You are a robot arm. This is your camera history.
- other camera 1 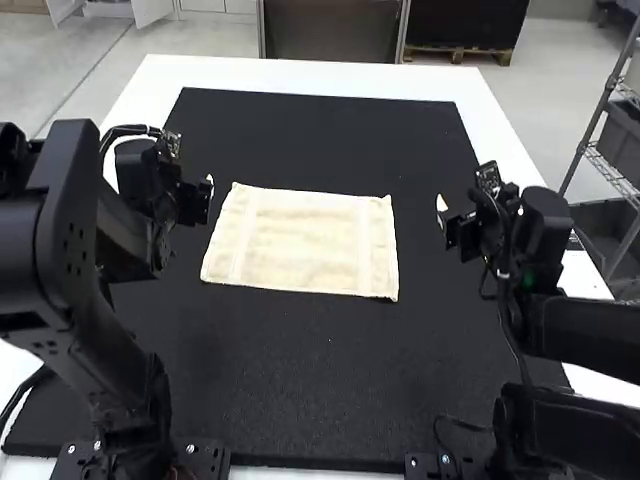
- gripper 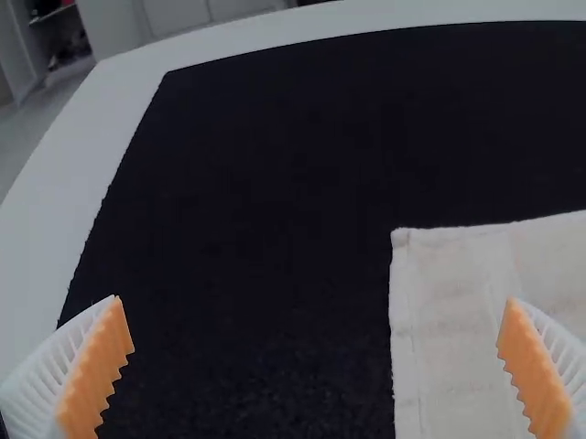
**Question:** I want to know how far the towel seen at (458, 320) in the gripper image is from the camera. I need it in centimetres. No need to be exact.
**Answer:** 29

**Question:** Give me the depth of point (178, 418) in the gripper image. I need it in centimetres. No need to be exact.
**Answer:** 27

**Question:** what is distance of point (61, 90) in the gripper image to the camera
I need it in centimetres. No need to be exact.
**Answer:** 332

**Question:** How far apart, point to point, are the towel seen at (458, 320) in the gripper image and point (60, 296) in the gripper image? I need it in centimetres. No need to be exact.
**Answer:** 32

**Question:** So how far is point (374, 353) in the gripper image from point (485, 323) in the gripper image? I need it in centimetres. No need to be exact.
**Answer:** 7

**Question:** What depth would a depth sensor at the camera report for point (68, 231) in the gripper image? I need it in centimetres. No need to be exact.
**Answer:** 45

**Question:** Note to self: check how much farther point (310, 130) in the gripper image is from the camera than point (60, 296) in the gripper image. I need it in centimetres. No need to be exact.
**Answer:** 11

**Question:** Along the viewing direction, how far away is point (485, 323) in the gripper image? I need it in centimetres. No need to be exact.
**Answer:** 29

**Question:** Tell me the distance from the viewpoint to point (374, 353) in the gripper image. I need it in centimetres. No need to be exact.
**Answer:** 29

